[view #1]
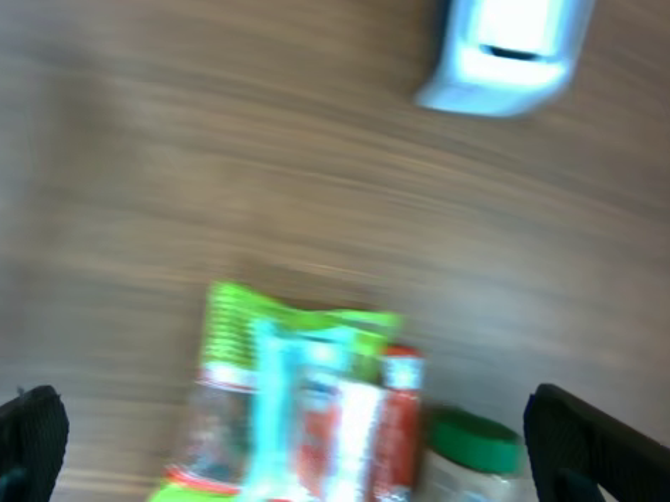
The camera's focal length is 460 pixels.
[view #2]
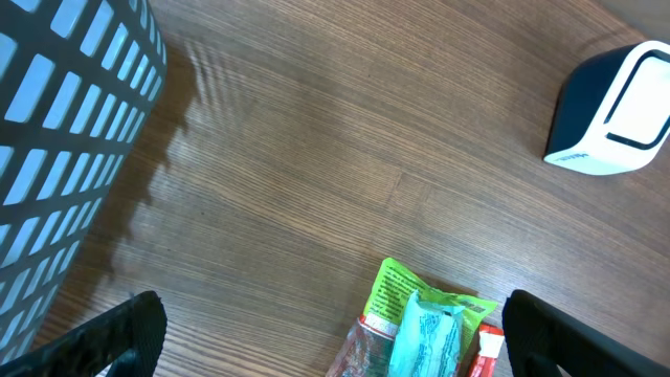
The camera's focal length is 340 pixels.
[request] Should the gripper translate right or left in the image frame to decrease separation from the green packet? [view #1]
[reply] left
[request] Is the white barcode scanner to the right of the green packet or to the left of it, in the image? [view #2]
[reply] right
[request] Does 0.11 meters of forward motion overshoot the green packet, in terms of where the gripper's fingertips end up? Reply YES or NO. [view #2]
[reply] NO
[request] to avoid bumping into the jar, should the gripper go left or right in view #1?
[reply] left
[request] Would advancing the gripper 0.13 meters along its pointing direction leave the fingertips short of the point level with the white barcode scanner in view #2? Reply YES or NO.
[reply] YES
